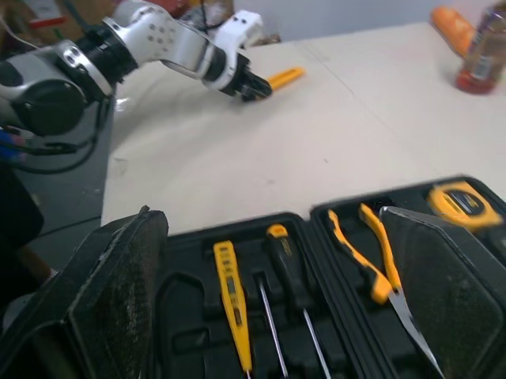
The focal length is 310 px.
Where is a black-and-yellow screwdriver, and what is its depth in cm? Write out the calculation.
Pixel: (232, 294)
Edges: (225, 312), (246, 308)
Apparent span = sqrt((246 - 225)^2 + (312 - 308)^2) = 21 px
Real span: about 1.7 cm
Distance from the camera = focal length * real span / apparent span = 310 * 1.7 / 21 = 25.1 cm
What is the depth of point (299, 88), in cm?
53.5
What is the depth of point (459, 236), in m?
0.070
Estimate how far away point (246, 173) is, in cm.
38.7
